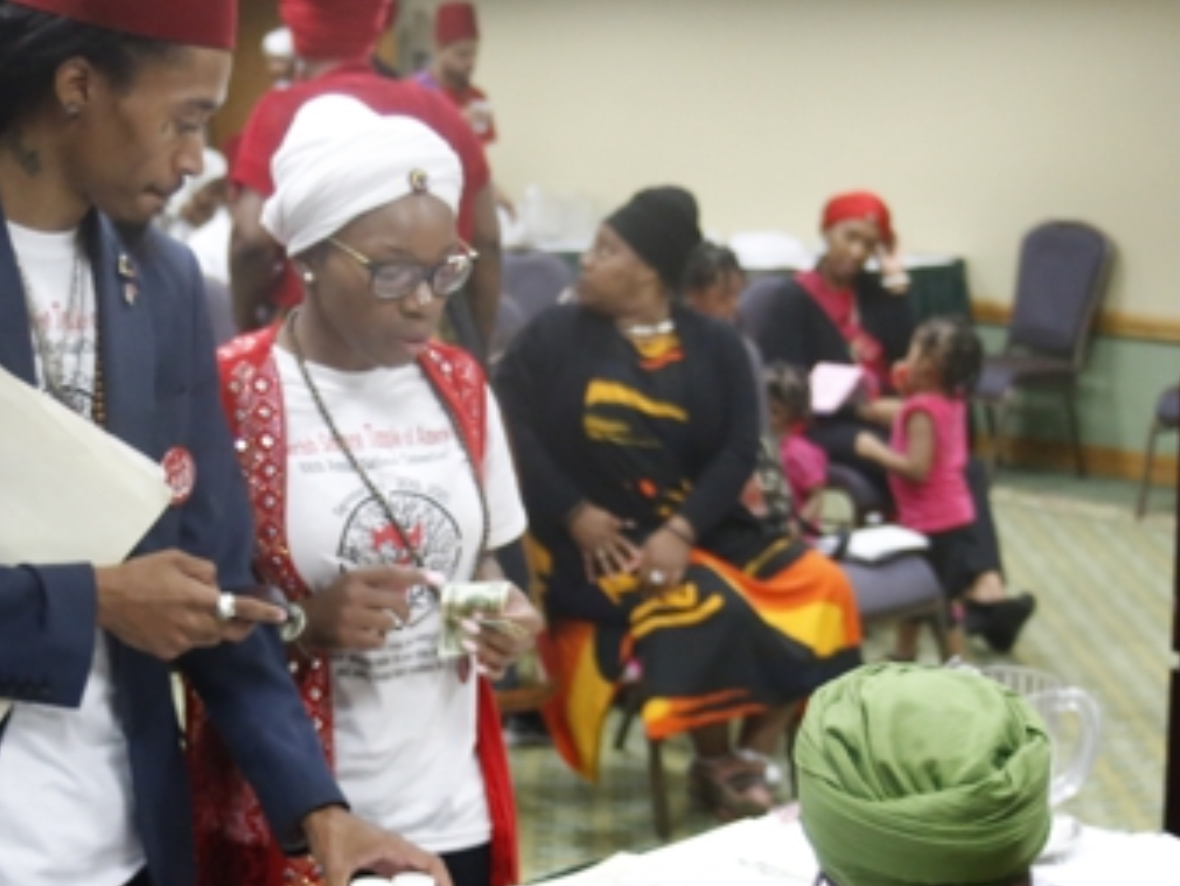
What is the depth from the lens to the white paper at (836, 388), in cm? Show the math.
Edge pixels: (808, 376), (863, 376)
Actual span across the line of sight ≈ 16.5 cm
Span in pixels = 863 - 808 = 55 px
Focal length ≈ 2160 px
Depth = focal length × actual span / span in pixels = 2160 × 16.5 / 55 = 648.0 cm
